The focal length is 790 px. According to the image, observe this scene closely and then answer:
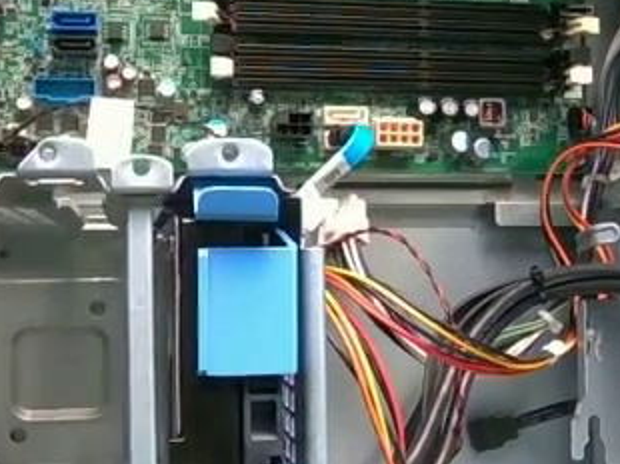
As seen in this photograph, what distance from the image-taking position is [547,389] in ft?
1.112

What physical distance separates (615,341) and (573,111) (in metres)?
0.098

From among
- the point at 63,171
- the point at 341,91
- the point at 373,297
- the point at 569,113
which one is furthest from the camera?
the point at 569,113

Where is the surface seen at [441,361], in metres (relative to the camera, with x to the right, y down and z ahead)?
(0.041, 0.041, 0.255)

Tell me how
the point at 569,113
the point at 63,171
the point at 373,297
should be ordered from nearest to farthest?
the point at 63,171 < the point at 373,297 < the point at 569,113

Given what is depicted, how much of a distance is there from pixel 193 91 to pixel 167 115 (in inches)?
0.54

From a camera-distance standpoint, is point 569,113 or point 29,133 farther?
point 569,113

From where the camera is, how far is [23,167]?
0.150m

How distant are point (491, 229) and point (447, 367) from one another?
3.34 inches

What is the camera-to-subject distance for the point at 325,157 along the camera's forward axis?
1.015 ft

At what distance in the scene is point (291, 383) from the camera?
0.546 ft

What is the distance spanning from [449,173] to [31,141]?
0.532ft

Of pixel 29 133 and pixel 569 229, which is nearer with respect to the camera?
pixel 29 133

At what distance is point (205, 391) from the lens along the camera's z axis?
16.1 cm

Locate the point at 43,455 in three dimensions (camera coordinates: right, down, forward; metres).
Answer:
(-0.102, 0.086, 0.294)

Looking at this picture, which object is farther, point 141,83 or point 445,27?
point 445,27

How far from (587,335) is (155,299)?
0.591 ft

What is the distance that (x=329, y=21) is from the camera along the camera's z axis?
0.306m

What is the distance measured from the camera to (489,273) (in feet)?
1.107

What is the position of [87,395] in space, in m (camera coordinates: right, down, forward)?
(-0.086, 0.063, 0.299)

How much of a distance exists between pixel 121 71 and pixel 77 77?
0.016 metres

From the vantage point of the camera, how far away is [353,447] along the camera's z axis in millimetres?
321

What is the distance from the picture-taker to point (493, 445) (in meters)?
0.334
